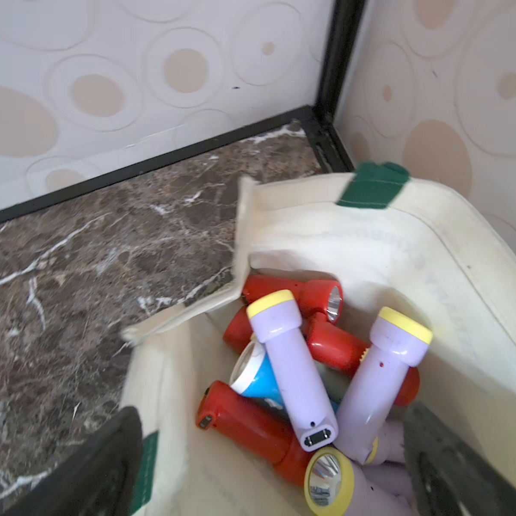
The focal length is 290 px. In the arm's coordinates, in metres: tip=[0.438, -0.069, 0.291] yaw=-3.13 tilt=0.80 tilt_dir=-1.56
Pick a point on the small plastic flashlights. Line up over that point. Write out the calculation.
Small plastic flashlights: pixel (290, 357)
Going straight down, the gripper lands at: (273, 386)
Offset right in the picture ~ 0.013 m
Offset up in the picture ~ 0.023 m
Picture right, in the arm's axes = (cos(yaw), sin(yaw)) = (cos(-3.13), sin(-3.13)) = (-1.000, -0.012)
Picture up, in the arm's axes = (-sin(yaw), cos(yaw)) = (0.012, -1.000)
Move = offset right * picture right + offset up * picture up = 0.013 * (-1.000, -0.012) + 0.023 * (0.012, -1.000) = (-0.013, -0.023) m
Target = tip + move = (0.438, -0.069) + (-0.013, -0.023) = (0.425, -0.092) m
Distance to move = sqrt((-0.013)**2 + (-0.023)**2) = 0.026 m
Lined up before the move (within 0.02 m)? 0.026 >= 0.02, so no
